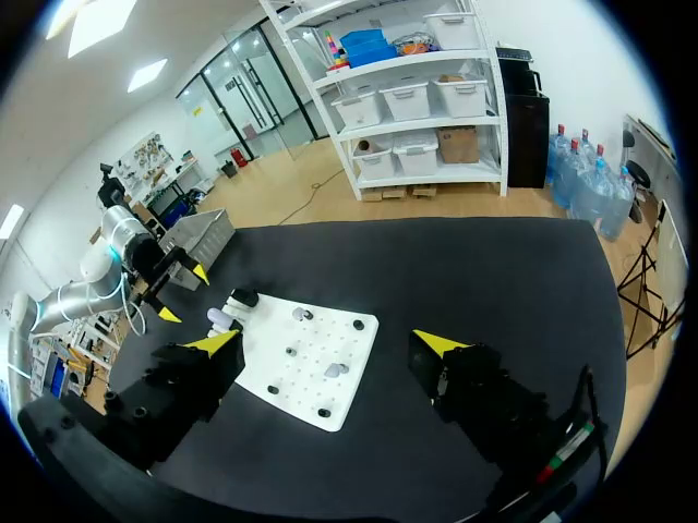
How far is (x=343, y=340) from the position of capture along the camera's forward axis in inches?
11.23

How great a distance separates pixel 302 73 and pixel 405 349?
5.126ft

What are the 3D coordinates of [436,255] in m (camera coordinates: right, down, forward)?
(0.153, 0.002, 0.323)

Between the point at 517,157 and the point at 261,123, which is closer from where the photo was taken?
the point at 517,157

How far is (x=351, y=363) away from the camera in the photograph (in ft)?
0.850

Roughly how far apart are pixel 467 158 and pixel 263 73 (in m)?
3.240

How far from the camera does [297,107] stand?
10.272 ft

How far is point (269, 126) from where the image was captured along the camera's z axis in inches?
143.08

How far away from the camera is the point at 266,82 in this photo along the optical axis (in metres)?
2.787

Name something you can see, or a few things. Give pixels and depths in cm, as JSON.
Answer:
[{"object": "board", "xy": [311, 398], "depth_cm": 24.3}]

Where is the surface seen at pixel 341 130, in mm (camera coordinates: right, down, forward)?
(50, -868, 1451)

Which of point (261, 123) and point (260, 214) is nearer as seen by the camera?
point (260, 214)

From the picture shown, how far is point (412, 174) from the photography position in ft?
4.980

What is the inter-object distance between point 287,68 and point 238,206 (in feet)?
7.390

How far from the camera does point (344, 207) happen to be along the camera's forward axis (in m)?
1.889

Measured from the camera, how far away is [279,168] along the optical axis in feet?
10.500

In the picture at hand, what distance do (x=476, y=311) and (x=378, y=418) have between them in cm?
17.3

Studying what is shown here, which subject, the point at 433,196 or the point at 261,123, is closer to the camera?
the point at 433,196
